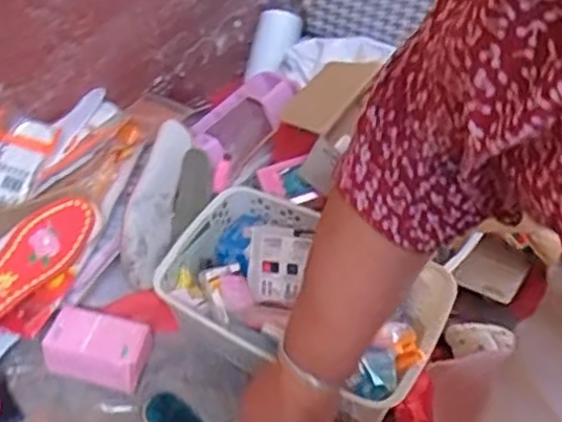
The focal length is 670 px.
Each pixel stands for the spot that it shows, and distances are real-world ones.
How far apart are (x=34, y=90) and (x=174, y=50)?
28.6cm

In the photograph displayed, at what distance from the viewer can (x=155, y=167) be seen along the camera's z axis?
904 mm

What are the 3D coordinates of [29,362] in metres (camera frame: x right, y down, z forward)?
(-0.291, 0.177, 0.755)

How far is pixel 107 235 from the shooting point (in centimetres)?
83.4

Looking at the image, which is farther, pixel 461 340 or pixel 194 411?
pixel 194 411

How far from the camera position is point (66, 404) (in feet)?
2.418

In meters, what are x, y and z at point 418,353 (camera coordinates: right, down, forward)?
(0.136, 0.144, 0.726)

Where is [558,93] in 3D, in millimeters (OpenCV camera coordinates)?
(89, -39, 235)

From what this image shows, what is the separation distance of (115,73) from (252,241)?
0.346 m

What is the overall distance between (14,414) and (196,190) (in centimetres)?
37.3

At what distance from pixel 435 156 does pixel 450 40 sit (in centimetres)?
12.0

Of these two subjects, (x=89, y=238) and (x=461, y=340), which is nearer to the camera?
(x=461, y=340)

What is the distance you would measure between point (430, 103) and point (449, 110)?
1.8cm

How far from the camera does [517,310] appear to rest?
908 mm

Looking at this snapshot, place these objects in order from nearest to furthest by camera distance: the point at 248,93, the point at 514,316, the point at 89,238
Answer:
the point at 89,238 → the point at 514,316 → the point at 248,93

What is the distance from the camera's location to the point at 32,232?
75.2 cm

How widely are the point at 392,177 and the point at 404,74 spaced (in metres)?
0.067

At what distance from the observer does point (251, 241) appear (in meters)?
0.814

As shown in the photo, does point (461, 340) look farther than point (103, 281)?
No

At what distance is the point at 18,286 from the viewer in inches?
29.36

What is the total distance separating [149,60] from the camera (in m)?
1.013

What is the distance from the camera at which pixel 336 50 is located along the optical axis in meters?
1.058

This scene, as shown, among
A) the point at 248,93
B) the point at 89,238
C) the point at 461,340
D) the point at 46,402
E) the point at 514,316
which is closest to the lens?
the point at 461,340
